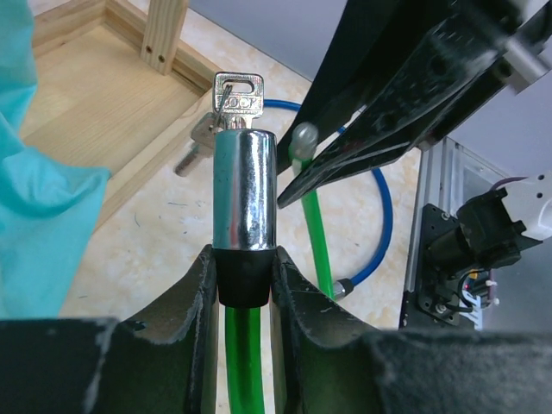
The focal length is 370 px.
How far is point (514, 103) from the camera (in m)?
0.664
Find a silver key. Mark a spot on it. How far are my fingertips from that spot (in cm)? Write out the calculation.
Where the fingertips would meet: at (245, 255), depth: about 14.9 cm
Silver key: at (241, 109), depth: about 13.4 cm
Forward = object depth - fingertip depth = 13.4 - 14.9 = -1.5 cm
Right of the fingertips: about -0.2 cm
Down from the fingertips: about -5.4 cm
Total distance = sqrt(forward^2 + right^2 + down^2) = sqrt((-1.5)^2 + (-0.2)^2 + (-5.4)^2) = 5.6 cm
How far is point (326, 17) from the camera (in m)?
0.666
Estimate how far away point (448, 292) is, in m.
0.533
